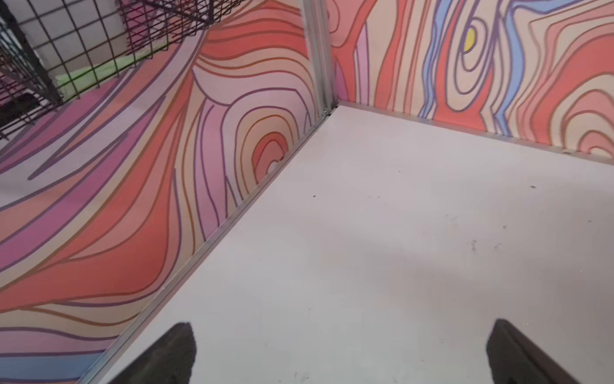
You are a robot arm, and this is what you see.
<question>the depth at the spot at pixel (374,16)? (in mm) Roughly is fine. Tell me briefly.</question>
<answer>Looks like 482 millimetres.</answer>
<question>Judging by depth only, is the spot at pixel (320,2) nearer to the viewer than the spot at pixel (145,102)? Yes or no?</question>
<answer>no</answer>
<question>Next: the spot at pixel (126,171) or the spot at pixel (354,364), which is closer to the camera? Tell me briefly.</question>
<answer>The spot at pixel (354,364) sits closer.</answer>
<question>In three-dimensional space, how far apart are the spot at pixel (374,16) and the spot at pixel (354,364)? (in mm) Roughly is fine. Tell me briefly.</question>
<answer>I'd say 483 millimetres.</answer>
